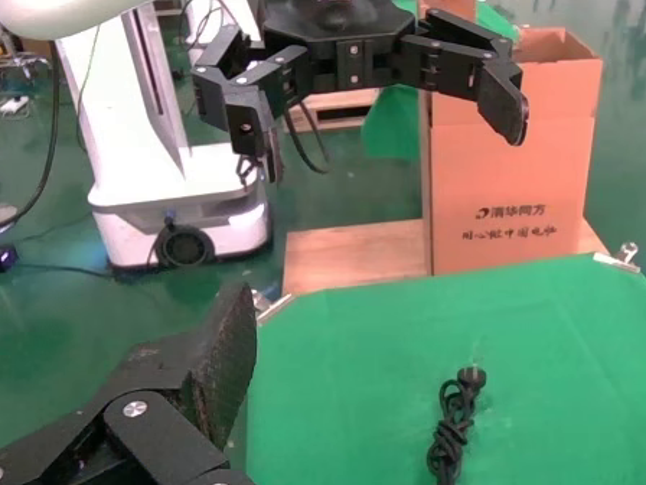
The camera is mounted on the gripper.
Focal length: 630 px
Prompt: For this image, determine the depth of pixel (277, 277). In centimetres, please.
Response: It's roughly 198.0 centimetres from the lens.

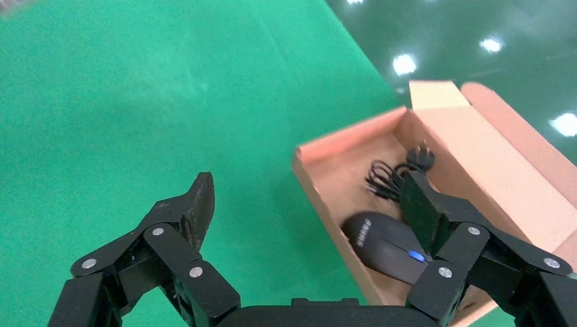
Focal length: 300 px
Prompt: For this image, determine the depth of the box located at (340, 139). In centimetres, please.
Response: It's roughly 36.1 centimetres from the lens.

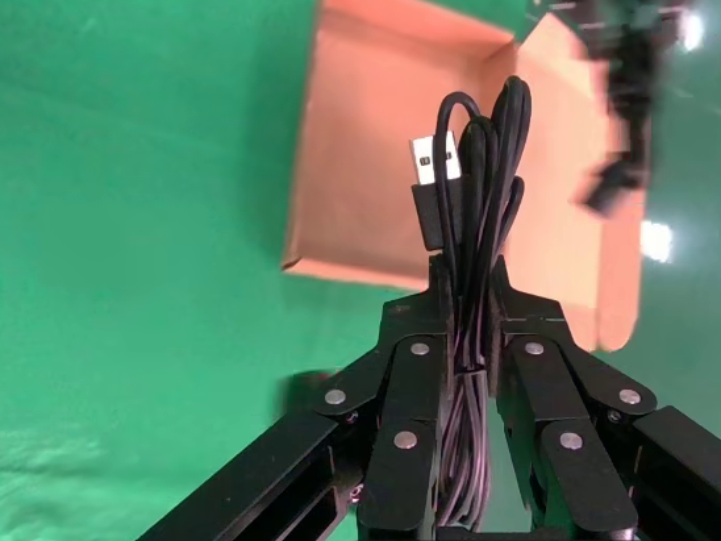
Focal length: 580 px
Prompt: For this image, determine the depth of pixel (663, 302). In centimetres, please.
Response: It's roughly 58.6 centimetres from the lens.

